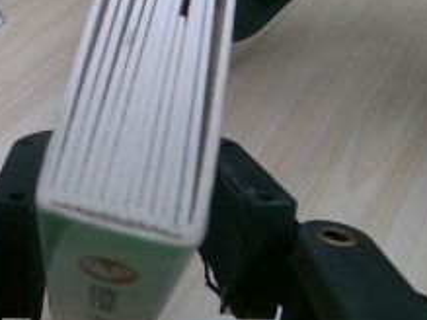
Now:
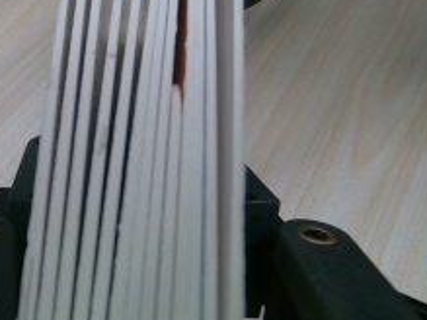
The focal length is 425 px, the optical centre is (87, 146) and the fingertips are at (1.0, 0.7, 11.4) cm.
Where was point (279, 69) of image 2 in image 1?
[284, 92]
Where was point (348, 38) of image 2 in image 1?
[348, 71]
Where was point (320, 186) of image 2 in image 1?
[319, 199]
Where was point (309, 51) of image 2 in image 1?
[312, 80]
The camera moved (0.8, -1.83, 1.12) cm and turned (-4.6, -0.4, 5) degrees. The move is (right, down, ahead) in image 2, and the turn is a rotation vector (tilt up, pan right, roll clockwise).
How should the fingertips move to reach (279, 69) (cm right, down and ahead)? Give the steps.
Same point in image 1: (284, 92)
Lens distortion: small
Without the rotation = (284, 92) rotated by (4.6, 0.4, -5) degrees = (284, 39)
Parallax in y = 39 - 69 = -30 px
Pixels from centre = 39 - 146 = -107 px
Depth = (focal length * move down - pixels from centre * move ahead) / parallax = (425 * (-1.83) - (-107) * 1.12) / (-30) = (-777.75 - (-119.84)) / (-30) = -657.91 / (-30) = 21.9 cm
Right of the camera = (x - centre x) * depth / focal length = (279 - 87) * 21.9 / 425 = 9.9 cm
Down from the camera = (y - centre y) * depth / focal length = (69 - 146) * 21.9 / 425 = -4.0 cm
Offset = (right, down, depth) - fingertips = (9.9, -4.0, 21.9) - (1.0, 0.7, 11.4) = (8.9, -4.7, 10.5) cm
Is that point where the fingertips would close? no
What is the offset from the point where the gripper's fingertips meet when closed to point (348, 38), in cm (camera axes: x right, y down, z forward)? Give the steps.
Same point in image 1: (348, 71)
Lens distortion: small
Without the rotation = (348, 71) rotated by (4.6, 0.4, -5) degrees = (348, 12)
Parallax in y = 12 - 38 = -26 px
Pixels from centre = 12 - 146 = -134 px
Depth = (focal length * move down - pixels from centre * move ahead) / parallax = (425 * (-1.83) - (-134) * 1.12) / (-26) = (-777.75 - (-150.08)) / (-26) = -627.67 / (-26) = 24.1 cm
Right of the camera = (x - centre x) * depth / focal length = (348 - 87) * 24.1 / 425 = 14.8 cm
Down from the camera = (y - centre y) * depth / focal length = (38 - 146) * 24.1 / 425 = -6.1 cm
Offset = (right, down, depth) - fingertips = (14.8, -6.1, 24.1) - (1.0, 0.7, 11.4) = (13.8, -6.8, 12.7) cm
Is that point where the fingertips would close? no
